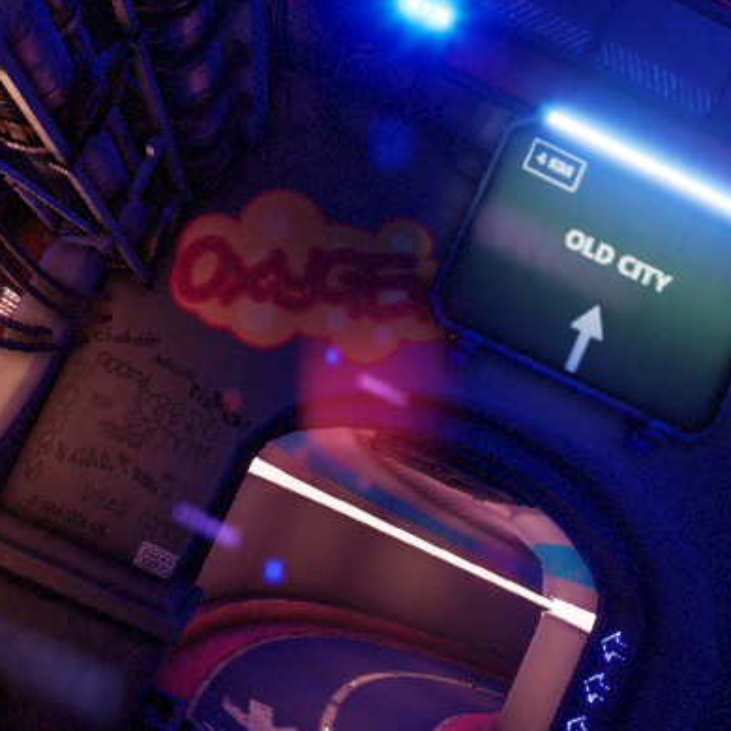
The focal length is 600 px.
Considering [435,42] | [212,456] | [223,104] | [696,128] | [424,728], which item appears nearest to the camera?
[223,104]

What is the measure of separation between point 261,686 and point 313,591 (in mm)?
16776

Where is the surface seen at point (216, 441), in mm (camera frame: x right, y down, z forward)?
(-3654, 1896, 14176)

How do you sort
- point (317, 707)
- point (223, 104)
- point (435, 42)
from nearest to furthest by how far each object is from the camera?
1. point (223, 104)
2. point (435, 42)
3. point (317, 707)

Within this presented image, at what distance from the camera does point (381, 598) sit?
46482 mm

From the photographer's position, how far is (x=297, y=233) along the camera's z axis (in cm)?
1544

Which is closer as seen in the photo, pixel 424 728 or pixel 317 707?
pixel 317 707

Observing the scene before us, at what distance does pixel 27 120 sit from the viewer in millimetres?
8514

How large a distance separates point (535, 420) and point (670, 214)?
604 cm

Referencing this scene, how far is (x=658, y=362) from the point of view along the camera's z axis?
15.6 m

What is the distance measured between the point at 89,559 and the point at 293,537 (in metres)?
22.8

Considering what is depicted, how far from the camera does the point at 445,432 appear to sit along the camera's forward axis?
17717mm

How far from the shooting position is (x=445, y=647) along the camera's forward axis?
51029 millimetres

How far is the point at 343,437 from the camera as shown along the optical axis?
26.3m

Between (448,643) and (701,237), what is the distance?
147 ft

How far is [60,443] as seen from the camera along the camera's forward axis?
44.6 ft

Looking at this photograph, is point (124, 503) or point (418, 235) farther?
point (418, 235)

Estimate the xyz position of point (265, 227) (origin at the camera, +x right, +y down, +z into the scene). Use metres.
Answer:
(-2.56, -3.31, 15.34)

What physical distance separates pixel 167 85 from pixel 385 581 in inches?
1657

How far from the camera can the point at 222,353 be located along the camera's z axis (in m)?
14.6

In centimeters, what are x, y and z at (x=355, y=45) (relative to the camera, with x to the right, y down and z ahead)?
(-32, -665, 1388)

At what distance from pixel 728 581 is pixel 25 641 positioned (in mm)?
17163

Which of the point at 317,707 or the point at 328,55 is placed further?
the point at 317,707
